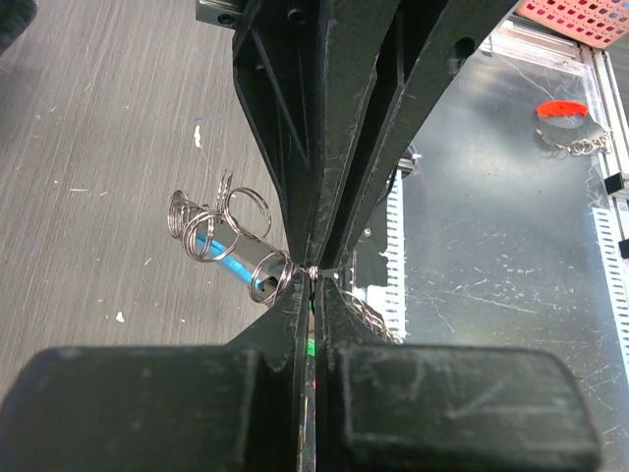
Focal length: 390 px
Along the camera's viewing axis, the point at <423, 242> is 520 millimeters out.
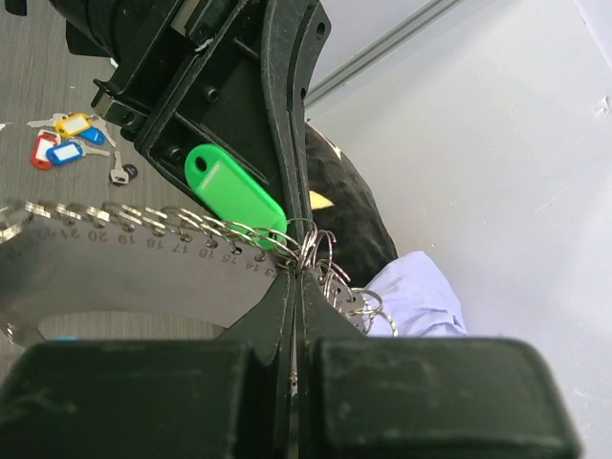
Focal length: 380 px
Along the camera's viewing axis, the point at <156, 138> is 152 millimeters out.
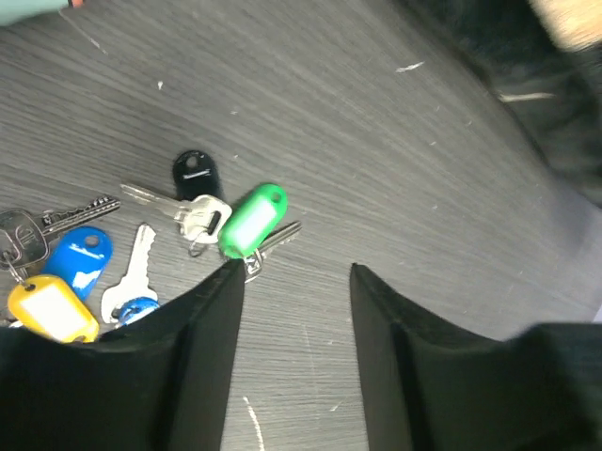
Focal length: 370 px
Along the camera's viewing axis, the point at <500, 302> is 425 millimeters out.
